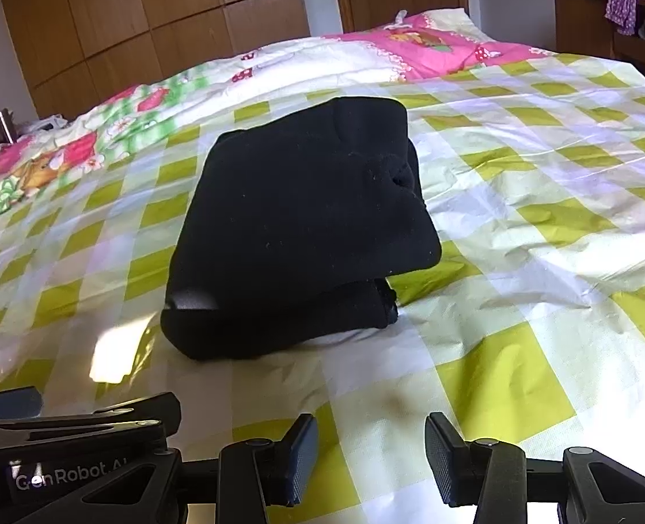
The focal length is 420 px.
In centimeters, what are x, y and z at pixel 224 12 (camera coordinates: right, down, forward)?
(-56.1, -135.7, 200.3)

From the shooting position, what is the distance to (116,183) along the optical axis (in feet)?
1.832

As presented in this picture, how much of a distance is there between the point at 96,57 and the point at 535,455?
8.611ft

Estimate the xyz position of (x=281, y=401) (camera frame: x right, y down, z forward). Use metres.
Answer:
(-0.023, 0.073, 0.217)

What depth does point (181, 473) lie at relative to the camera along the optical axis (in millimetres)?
81

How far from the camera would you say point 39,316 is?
0.346m

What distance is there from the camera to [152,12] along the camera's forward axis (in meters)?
1.915

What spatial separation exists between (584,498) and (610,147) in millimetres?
441

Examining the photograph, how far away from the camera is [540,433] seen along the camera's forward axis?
6.24 inches

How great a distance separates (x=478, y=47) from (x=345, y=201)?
0.616m

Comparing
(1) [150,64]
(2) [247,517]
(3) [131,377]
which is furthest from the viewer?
(1) [150,64]

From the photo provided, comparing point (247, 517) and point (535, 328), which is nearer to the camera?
point (247, 517)

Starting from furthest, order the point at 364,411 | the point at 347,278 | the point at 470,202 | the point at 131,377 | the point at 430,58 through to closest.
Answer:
the point at 430,58 → the point at 470,202 → the point at 131,377 → the point at 347,278 → the point at 364,411

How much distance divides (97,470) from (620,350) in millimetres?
218

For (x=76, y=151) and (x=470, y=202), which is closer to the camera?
(x=470, y=202)

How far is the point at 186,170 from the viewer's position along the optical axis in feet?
1.742

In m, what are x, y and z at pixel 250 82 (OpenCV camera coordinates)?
(-0.130, -0.312, 0.690)

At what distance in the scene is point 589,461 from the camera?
0.069 m

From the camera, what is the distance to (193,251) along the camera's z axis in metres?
0.278

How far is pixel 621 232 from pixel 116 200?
0.541 meters

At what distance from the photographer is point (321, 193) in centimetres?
26.7

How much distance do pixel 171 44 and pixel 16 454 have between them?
2.456 meters

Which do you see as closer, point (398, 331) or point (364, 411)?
point (364, 411)
